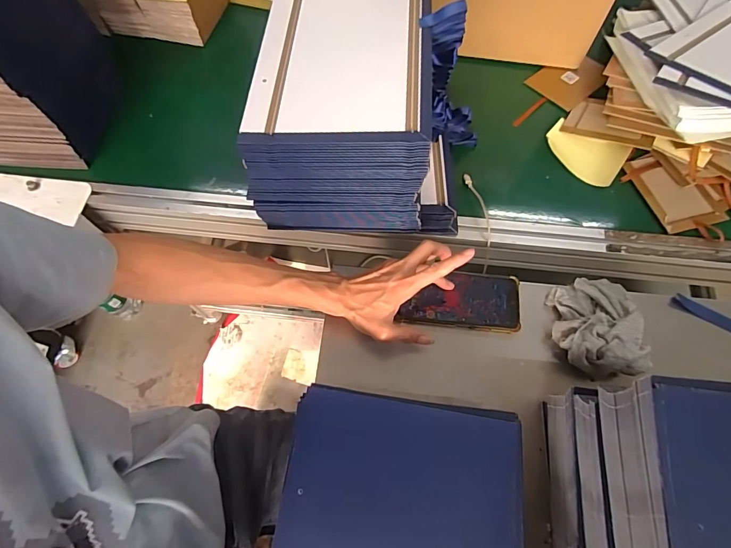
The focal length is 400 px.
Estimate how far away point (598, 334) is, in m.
0.478
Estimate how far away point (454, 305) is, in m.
0.545
